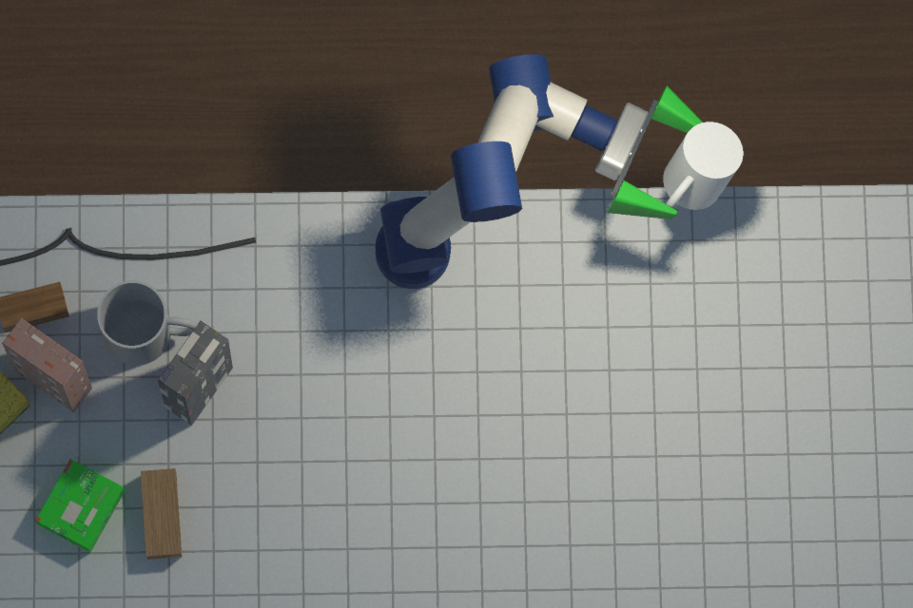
- depth reading for the mug at pixel [702, 166]: 14 ft
- depth reading for the spot at [86, 391]: 14 ft
- the block at pixel [33, 306] z-depth: 14 ft
- the spot at [658, 496] distance from viewpoint: 14 ft
- depth order the spot at [12, 295] vs the spot at [119, 1] - farther: The spot at [119, 1]
- range to the spot at [599, 156]: 17 ft
- camera-to-spot at [248, 238] distance: 14 ft
